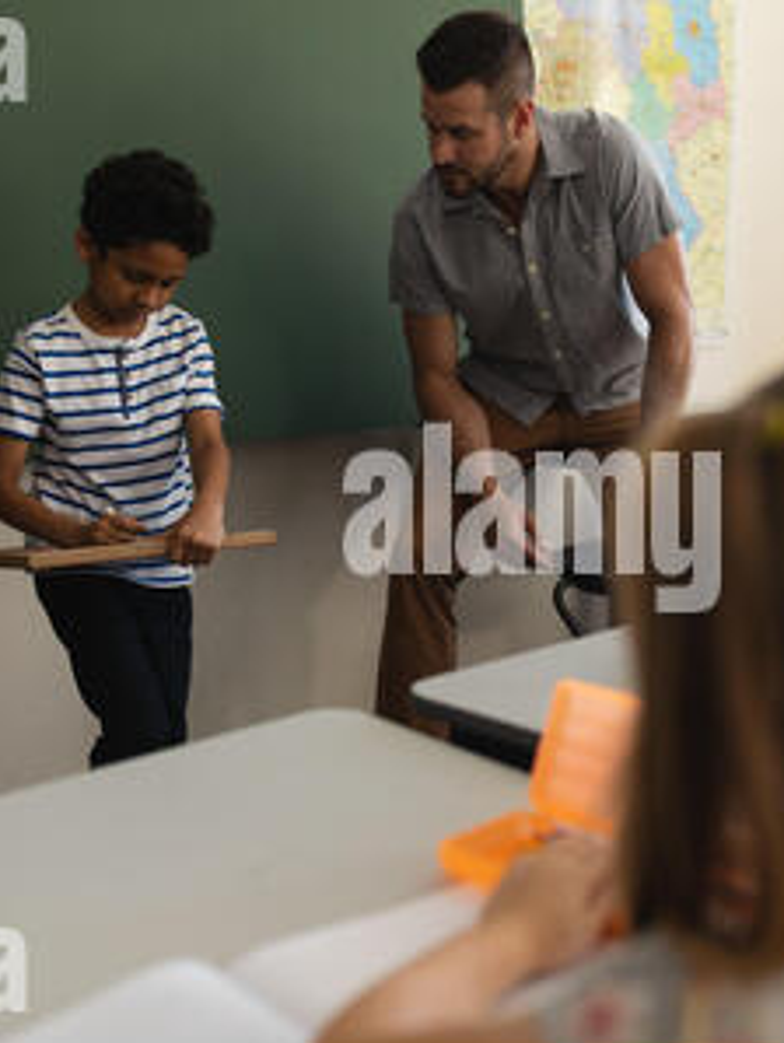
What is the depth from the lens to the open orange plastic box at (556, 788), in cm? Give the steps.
Edges: (627, 690), (478, 892)
Real span across the line of sight ≈ 19.2 cm
Span in pixels = √((627 − 478)² + (892 − 690)²) = 251 px
Focal length ≈ 1430 px
Depth = focal length × real span / span in pixels = 1430 × 19.2 / 251 = 109.4 cm
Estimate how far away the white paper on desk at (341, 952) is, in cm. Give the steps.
Edges: (285, 1015), (466, 888)
Real span across the line of sight ≈ 14.3 cm
Span in pixels = √((466 − 285)² + (1015 − 888)²) = 221 px
Depth = focal length × real span / span in pixels = 1430 × 14.3 / 221 = 92.5 cm
